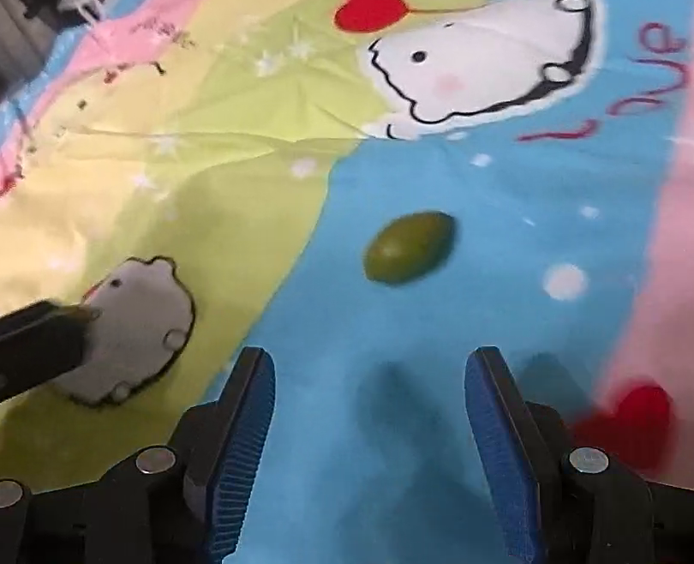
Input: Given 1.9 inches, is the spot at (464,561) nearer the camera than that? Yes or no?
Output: No.
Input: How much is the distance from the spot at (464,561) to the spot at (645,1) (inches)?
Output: Estimated: 9.7 inches.
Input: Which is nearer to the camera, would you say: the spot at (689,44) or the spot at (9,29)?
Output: The spot at (689,44) is closest.
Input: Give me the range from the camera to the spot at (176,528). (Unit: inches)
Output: I'd estimate 2.8 inches.
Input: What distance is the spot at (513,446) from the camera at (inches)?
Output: The depth is 3.3 inches.
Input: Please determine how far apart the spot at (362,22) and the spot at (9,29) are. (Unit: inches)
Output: Around 76.9 inches.
